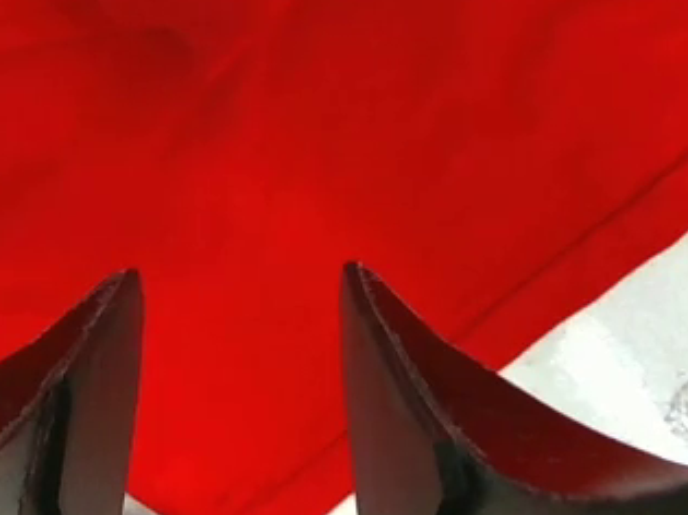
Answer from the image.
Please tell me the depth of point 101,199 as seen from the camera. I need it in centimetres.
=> Somewhere near 20.8 centimetres.
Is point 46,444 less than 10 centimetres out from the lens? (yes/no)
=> yes
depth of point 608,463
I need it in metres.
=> I'd say 0.075 metres.
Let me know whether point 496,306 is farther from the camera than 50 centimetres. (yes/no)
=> no
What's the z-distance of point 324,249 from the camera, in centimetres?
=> Around 21.9 centimetres.
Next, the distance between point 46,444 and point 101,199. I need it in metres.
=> Roughly 0.137 metres in a straight line.
